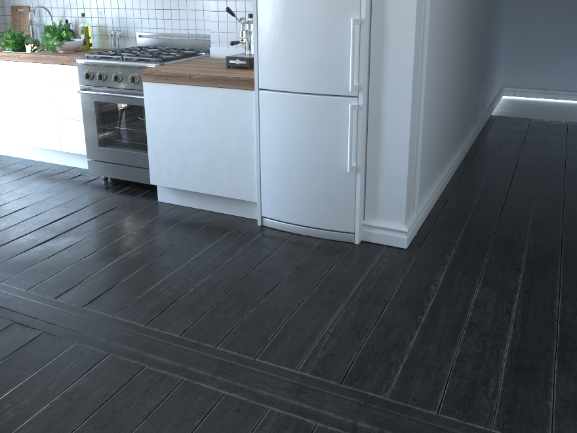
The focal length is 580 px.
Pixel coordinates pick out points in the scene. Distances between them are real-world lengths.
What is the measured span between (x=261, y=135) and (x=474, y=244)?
1315 mm

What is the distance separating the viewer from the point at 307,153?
3.11 metres

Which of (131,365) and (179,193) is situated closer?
(131,365)

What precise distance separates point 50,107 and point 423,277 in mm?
3075

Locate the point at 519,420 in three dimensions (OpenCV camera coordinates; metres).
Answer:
(0.75, 0.66, 1.97)

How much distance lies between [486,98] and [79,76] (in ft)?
12.9

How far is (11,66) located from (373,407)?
382cm

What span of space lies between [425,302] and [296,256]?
74 cm

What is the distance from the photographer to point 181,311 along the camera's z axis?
2.59m

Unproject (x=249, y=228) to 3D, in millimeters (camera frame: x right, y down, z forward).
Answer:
(-228, 68, 3406)

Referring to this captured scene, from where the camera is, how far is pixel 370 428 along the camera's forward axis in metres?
1.94

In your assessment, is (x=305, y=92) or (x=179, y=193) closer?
(x=305, y=92)

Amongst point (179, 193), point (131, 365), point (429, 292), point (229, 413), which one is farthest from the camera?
point (179, 193)

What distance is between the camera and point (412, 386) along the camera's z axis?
6.98ft

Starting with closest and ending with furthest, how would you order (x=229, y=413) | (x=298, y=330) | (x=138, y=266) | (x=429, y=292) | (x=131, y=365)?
(x=229, y=413) → (x=131, y=365) → (x=298, y=330) → (x=429, y=292) → (x=138, y=266)

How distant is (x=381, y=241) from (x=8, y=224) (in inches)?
86.6

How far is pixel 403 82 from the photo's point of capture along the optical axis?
2.84m

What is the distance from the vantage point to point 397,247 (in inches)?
124

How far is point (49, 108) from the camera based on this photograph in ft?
14.2

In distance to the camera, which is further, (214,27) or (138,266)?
(214,27)

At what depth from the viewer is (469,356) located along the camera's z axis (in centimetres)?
228

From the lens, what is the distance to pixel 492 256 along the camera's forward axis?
3053 millimetres

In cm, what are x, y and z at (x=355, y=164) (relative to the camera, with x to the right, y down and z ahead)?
(35, -27, 303)
